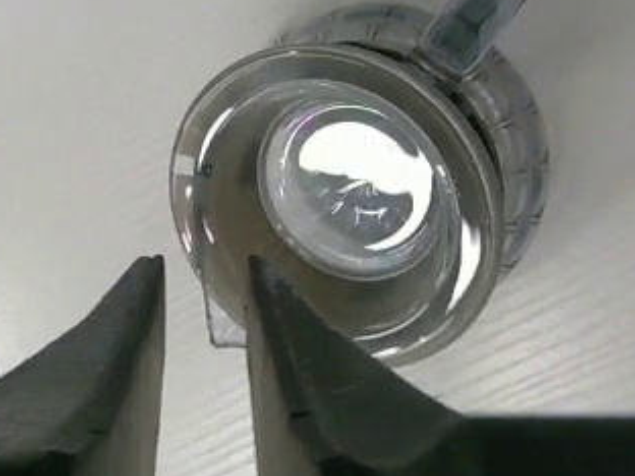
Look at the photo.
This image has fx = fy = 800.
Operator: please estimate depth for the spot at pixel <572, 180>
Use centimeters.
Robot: I'd say 27.8 centimeters.
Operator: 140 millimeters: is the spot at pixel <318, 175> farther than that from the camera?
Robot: Yes
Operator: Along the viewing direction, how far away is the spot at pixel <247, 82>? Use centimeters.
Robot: 18.9 centimeters, roughly.
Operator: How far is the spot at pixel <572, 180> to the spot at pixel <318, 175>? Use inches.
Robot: 4.4 inches
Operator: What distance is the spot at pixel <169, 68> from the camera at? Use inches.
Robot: Around 11.7 inches.
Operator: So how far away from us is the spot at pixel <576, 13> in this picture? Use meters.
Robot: Its depth is about 0.269 meters.
